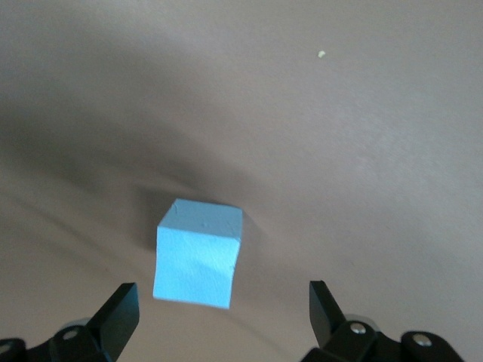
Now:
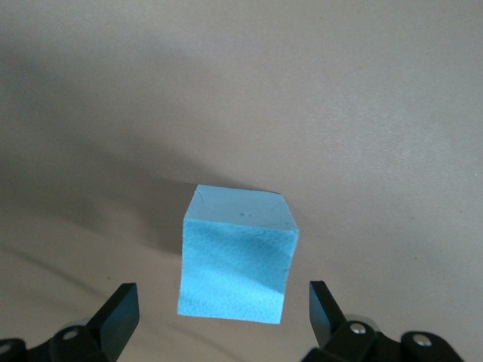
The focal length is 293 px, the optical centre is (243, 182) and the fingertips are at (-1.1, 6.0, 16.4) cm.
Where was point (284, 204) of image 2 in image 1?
[240, 218]
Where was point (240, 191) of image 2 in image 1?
[208, 205]
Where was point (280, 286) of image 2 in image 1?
[228, 279]
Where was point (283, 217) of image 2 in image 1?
[233, 228]
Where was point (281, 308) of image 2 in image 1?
[229, 295]
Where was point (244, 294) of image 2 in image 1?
[201, 284]
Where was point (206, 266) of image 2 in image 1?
[174, 263]
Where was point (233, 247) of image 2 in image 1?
[194, 249]
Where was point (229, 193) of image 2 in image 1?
[198, 207]
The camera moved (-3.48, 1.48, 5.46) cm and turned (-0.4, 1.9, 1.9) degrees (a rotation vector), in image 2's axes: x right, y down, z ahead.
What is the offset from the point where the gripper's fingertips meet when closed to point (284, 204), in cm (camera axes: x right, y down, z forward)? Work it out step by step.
In image 1: (240, 218)
Lens distortion: small
Without the rotation = (240, 218) rotated by (0.4, -1.9, -1.9) degrees = (231, 216)
Parallax in x = 231 − 284 = -53 px
Pixels from centre = 231 − 243 = -12 px
Depth = (focal length × move right − pixels from centre × move ahead) ÷ parallax = (293 × (-3.48) − (-12) × 5.46) ÷ (-53) = (-1019.64 − (-65.52)) ÷ (-53) = -954.12 ÷ (-53) = 18.0 cm
Right of the camera = (x − centre x) × depth ÷ focal length = (284 − 243) × 18.0 ÷ 293 = 2.5 cm
Down from the camera = (y − centre y) × depth ÷ focal length = (204 − 182) × 18.0 ÷ 293 = 1.4 cm
Offset = (right, down, depth) − fingertips = (2.5, 1.4, 18.0) − (-1.1, 6.0, 16.4) = (3.6, -4.6, 1.6) cm
Between the fingers? no
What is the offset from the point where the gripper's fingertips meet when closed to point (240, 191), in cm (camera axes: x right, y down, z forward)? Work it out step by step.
In image 1: (208, 205)
Lens distortion: small
Without the rotation = (208, 205) rotated by (0.4, -1.9, -1.9) degrees = (199, 204)
Parallax in x = 199 − 240 = -41 px
Pixels from centre = 199 − 243 = -44 px
Depth = (focal length × move right − pixels from centre × move ahead) ÷ parallax = (293 × (-3.48) − (-44) × 5.46) ÷ (-41) = (-1019.64 − (-240.24)) ÷ (-41) = -779.4 ÷ (-41) = 19.0 cm
Right of the camera = (x − centre x) × depth ÷ focal length = (240 − 243) × 19.0 ÷ 293 = -0.2 cm
Down from the camera = (y − centre y) × depth ÷ focal length = (191 − 182) × 19.0 ÷ 293 = 0.6 cm
Offset = (right, down, depth) − fingertips = (-0.2, 0.6, 19.0) − (-1.1, 6.0, 16.4) = (0.9, -5.4, 2.6) cm
Between the fingers? no
